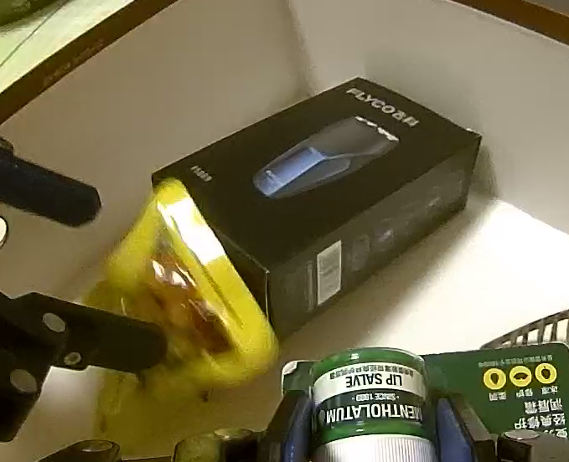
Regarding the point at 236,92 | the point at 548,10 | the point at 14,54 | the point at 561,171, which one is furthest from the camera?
the point at 14,54

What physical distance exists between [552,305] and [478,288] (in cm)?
3.6

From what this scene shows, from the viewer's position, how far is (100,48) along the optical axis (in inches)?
10.92

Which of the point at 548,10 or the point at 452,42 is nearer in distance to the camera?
the point at 548,10

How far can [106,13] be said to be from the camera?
0.53m

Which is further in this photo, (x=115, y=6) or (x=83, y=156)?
(x=115, y=6)

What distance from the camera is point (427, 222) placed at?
28.6 cm

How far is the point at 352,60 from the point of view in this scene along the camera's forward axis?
32.6 cm

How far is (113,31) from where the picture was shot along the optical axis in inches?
10.94

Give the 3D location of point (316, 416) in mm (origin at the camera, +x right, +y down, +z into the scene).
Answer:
(6, 37, 122)

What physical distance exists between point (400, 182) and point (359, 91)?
71 millimetres

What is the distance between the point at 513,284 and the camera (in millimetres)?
275

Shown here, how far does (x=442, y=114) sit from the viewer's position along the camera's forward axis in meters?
0.30

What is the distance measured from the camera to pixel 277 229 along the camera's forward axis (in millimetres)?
239

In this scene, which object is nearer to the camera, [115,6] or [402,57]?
[402,57]

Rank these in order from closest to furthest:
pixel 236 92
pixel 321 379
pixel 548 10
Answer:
1. pixel 321 379
2. pixel 548 10
3. pixel 236 92

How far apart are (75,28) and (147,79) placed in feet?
0.89

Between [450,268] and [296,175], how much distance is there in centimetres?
8.8

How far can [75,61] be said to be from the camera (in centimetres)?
27.1

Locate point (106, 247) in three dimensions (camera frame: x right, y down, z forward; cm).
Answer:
(-9.8, 0.8, 33.7)

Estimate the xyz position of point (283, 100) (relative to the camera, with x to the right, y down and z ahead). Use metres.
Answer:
(-0.001, -0.078, 0.371)

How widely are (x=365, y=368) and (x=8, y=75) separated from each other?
48.6cm

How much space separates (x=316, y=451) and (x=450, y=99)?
0.700 ft
